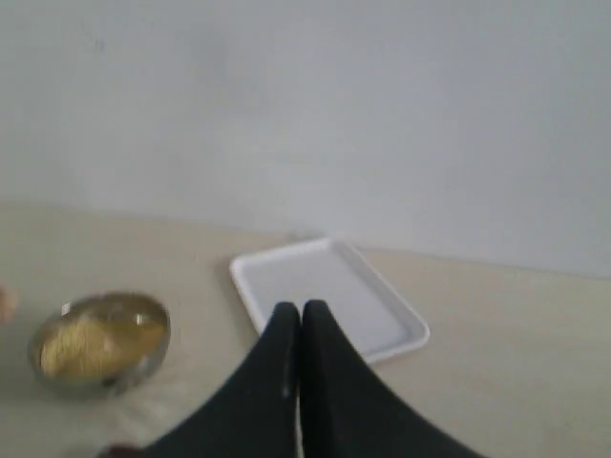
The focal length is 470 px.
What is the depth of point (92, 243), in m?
0.749
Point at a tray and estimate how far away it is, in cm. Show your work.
Pixel: (326, 269)
Edge pixels: (230, 267), (425, 321)
Size in pixels = √((425 − 230)² + (321 − 267)²) = 202 px
True size ≈ 27.7 cm
Distance = focal length × true size / size in pixels = 470 × 27.7 / 202 = 64.5 cm
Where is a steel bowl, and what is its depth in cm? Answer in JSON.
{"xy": [138, 307], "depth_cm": 54.6}
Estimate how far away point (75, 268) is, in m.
0.689
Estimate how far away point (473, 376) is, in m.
0.516
